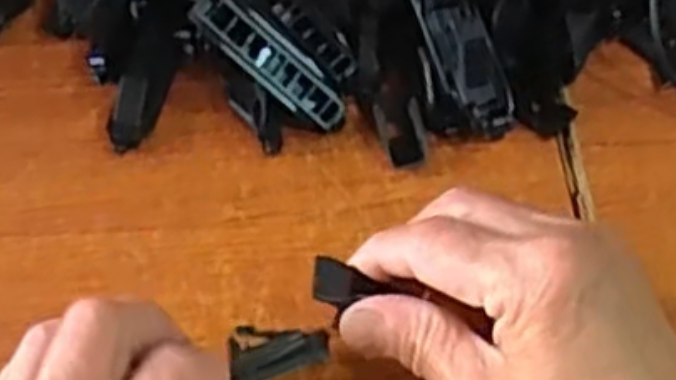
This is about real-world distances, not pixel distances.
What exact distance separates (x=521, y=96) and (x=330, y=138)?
0.268 ft

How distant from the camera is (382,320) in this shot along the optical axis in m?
0.351

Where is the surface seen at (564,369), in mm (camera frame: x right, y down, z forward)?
(68, 54, 314)

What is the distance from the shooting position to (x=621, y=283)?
1.072 feet

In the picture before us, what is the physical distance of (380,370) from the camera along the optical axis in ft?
1.256

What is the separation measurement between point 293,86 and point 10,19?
0.462ft

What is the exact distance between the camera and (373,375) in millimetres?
382

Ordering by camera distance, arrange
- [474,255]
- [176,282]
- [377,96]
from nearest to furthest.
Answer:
[474,255]
[176,282]
[377,96]

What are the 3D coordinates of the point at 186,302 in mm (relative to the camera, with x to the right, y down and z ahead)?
(-58, 43, 399)

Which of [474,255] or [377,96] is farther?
[377,96]

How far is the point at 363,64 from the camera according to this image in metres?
0.458

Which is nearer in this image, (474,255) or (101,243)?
(474,255)

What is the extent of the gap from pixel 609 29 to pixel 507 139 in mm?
73

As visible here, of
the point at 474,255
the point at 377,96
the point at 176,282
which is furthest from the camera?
the point at 377,96

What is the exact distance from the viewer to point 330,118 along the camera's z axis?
0.443 m

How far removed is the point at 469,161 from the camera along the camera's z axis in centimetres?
44.3

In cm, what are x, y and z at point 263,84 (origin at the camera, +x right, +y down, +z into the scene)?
(-3.1, -4.3, 43.8)

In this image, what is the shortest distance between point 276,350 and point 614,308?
11.9 centimetres

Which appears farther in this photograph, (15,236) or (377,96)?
(377,96)

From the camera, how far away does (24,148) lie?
442mm

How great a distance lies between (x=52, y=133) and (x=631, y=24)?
256 mm

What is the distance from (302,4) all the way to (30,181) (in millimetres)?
134

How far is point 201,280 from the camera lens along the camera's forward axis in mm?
405
